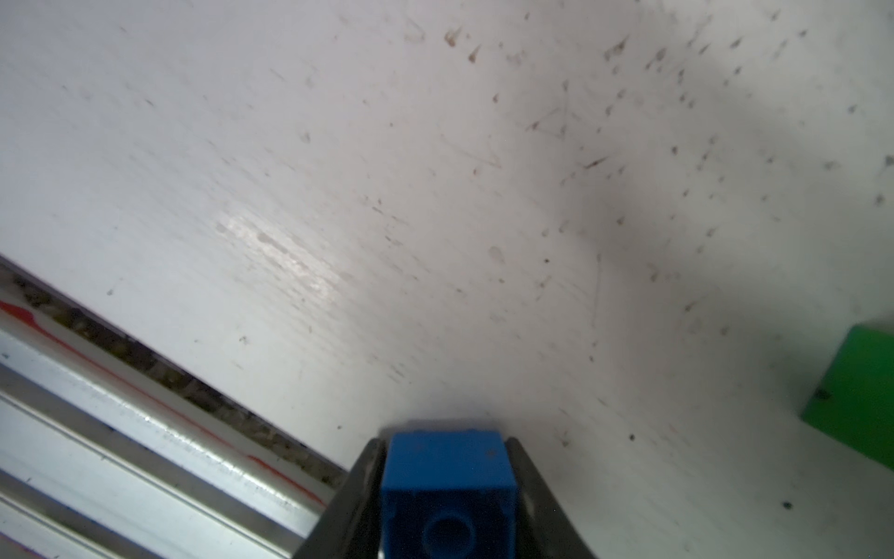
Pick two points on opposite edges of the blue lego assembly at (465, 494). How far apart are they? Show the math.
Real size ~ 3.2 cm
Endpoints: (381, 494), (517, 494)
Size in pixels = 517 - 381 = 136 px
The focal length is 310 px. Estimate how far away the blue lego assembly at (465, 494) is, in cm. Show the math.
Distance = focal length * real size / size in pixels = 310 * 3.2 / 136 = 7.3 cm
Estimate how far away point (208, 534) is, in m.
0.098
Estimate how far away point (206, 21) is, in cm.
7.8
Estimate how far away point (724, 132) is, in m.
0.086
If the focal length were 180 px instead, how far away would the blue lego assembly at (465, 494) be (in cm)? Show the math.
Distance = focal length * real size / size in pixels = 180 * 3.2 / 136 = 4.2 cm
